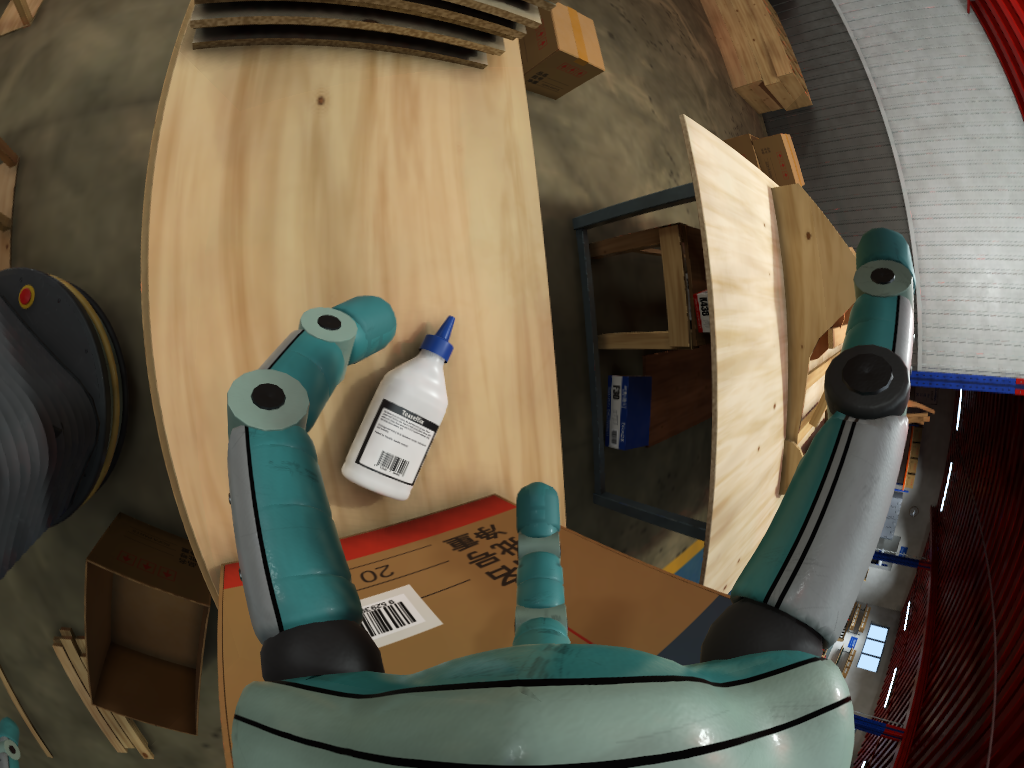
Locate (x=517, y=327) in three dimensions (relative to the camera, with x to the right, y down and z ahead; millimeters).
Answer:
(6, -63, 446)

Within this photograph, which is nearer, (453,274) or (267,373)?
(267,373)

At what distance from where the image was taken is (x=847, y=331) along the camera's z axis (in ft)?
0.220

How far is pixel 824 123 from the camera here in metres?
2.581

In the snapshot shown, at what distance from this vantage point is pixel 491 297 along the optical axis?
0.424m

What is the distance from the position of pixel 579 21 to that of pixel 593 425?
163.9 centimetres

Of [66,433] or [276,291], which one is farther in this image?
[66,433]

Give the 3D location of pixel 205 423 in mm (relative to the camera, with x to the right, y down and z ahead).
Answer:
(-254, 33, 266)

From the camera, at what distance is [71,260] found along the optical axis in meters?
0.541

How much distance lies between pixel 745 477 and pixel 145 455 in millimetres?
1546

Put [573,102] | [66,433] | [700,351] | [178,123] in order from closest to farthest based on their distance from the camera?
[178,123] < [66,433] < [573,102] < [700,351]

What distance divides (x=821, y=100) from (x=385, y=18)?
4.699 m

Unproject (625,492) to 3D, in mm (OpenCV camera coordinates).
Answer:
(529, 505, 1783)

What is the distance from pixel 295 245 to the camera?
302 millimetres

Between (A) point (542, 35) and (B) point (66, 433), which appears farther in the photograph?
(A) point (542, 35)

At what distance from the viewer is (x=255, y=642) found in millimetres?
183

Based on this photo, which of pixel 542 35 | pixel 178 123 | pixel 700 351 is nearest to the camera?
pixel 178 123

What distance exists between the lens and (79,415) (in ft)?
1.347

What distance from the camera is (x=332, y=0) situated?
0.725 ft

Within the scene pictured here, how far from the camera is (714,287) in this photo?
0.734 metres

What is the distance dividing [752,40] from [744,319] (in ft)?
12.229

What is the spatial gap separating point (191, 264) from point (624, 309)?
1.646 meters

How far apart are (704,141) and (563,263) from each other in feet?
2.593
